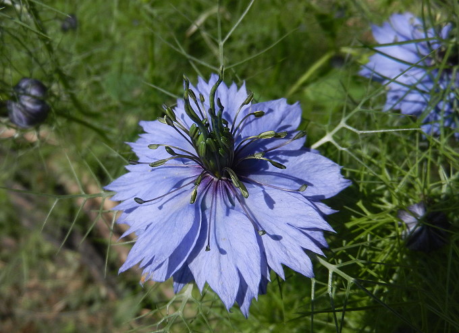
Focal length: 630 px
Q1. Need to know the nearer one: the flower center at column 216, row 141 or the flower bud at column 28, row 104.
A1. the flower center

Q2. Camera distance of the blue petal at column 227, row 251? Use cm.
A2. 11.3 cm

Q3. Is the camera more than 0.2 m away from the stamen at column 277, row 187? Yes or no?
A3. no

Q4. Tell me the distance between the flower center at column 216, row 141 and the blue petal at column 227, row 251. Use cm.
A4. 2.2 cm

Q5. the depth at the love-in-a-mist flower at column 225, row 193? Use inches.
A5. 4.8 in

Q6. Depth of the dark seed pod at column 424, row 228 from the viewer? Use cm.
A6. 13.0 cm

